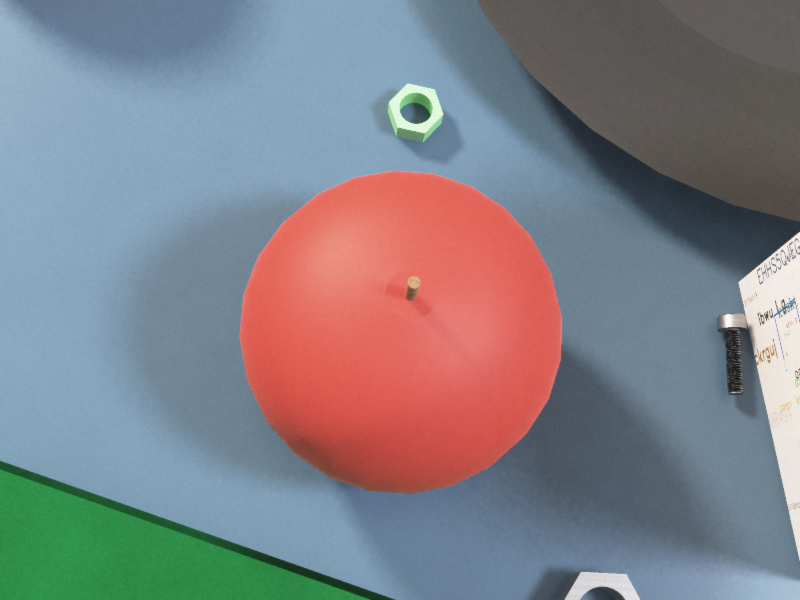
How far from the camera would you say the bolt @ x=733, y=348 is? 32.8 centimetres
Range to the nut @ x=420, y=98? 34.2 centimetres
What's the camera's distance to the point at x=403, y=274? 26.2 centimetres
which is deeper the point at x=371, y=305 or the point at x=526, y=579 The point at x=526, y=579
Any idea how far the bolt @ x=733, y=348 is from the nut @ x=420, y=98? 10.6 centimetres
Is the distance from the camera to the point at x=782, y=180 greater than the distance to the point at x=523, y=391? Yes
Compute the depth of the point at x=382, y=270 in camera coordinates. 26.2 centimetres
